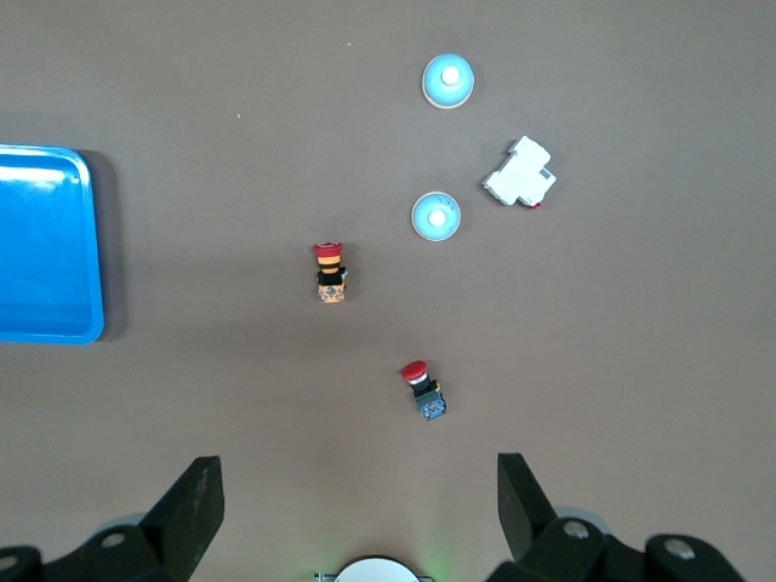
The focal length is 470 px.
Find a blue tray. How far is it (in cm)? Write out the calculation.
Location: (50, 266)
Opposite edges: (52, 147), (52, 342)
Size in pixels = 342 - 147 = 195 px
Actual size ≈ 26.1 cm
Distance = focal length · actual size / size in pixels = 470 · 26.1 / 195 = 62.9 cm
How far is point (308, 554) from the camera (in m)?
0.745
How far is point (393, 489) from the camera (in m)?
0.715
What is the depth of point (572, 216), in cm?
62.3
